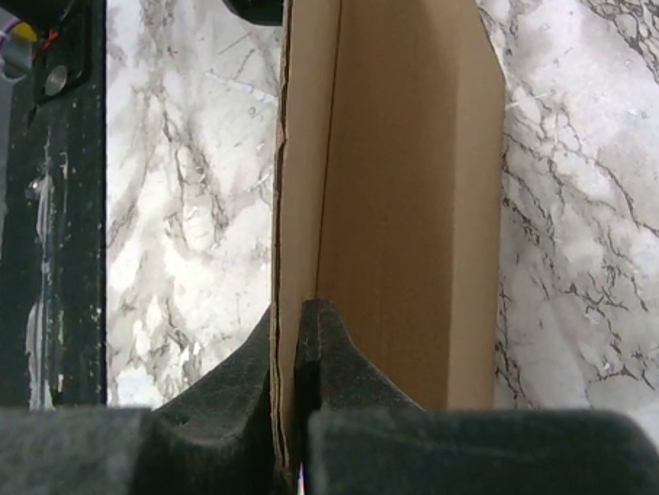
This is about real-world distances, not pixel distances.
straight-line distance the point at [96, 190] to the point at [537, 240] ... 34.4 centimetres.
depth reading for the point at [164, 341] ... 38.2 centimetres.
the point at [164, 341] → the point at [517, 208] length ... 24.0 centimetres.
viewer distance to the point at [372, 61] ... 18.2 centimetres.
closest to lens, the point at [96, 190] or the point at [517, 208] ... The point at [517, 208].
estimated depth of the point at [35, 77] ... 54.2 centimetres.
